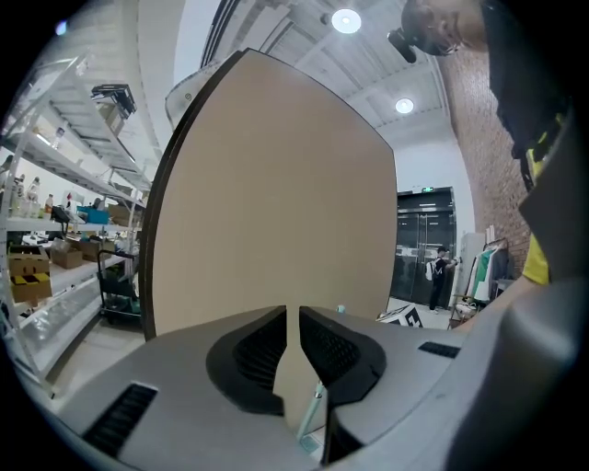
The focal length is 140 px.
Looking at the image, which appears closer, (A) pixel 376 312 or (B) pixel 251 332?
(B) pixel 251 332

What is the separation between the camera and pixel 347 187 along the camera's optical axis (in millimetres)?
420

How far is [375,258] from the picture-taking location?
497 millimetres

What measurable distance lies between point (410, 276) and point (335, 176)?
13.254 feet

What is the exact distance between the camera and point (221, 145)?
24.5 cm

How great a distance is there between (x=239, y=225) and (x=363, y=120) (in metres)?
0.700

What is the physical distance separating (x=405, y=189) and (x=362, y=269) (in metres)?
3.981

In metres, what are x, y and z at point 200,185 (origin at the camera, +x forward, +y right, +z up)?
(0.229, -0.183, 0.097)

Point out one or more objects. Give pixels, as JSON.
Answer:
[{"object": "mop pole", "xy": [310, 414]}]

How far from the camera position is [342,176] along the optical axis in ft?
1.349

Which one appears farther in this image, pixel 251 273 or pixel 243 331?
pixel 251 273

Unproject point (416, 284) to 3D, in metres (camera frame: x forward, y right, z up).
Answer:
(2.796, 3.126, -1.273)

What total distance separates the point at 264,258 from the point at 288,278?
7.7 cm

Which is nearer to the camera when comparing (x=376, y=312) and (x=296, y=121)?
(x=296, y=121)

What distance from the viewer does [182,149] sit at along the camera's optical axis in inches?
8.14

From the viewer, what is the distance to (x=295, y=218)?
0.329 m

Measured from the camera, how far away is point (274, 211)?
30.4cm

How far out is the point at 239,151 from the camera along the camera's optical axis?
0.866 ft
